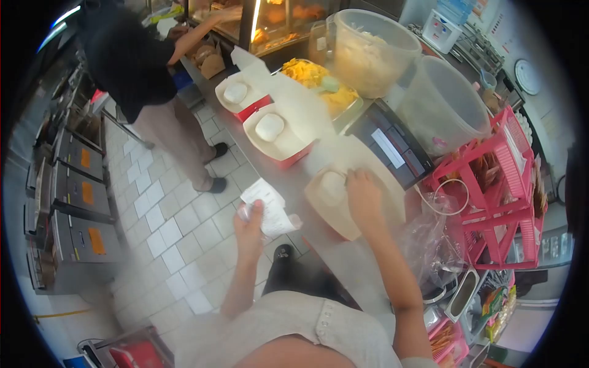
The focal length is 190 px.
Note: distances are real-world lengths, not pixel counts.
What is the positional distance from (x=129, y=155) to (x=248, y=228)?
1.88 m

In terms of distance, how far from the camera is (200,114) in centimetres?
140.3

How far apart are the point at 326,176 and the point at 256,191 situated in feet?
0.69

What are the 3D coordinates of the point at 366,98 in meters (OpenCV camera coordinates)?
(0.270, -0.327, 0.583)

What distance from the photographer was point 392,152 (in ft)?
1.52

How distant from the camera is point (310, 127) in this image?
0.47 meters

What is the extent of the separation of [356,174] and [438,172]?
310 mm

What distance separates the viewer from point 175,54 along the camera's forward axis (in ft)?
1.32

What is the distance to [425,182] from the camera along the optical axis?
0.51 m

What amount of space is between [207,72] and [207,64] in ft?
0.19

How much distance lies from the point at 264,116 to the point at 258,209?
0.31 meters

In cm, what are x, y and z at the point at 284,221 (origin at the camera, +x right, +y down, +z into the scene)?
(-1.3, 5.6, 33.8)

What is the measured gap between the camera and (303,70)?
0.52 meters

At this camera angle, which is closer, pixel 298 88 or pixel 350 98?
pixel 298 88

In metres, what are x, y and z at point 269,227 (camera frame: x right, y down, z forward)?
(-0.041, 0.069, 0.341)

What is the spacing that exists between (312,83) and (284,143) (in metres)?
0.21

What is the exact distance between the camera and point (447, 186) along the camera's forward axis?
1.618ft

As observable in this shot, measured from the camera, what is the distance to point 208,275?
3.873ft

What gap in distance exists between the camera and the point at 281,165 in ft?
1.72
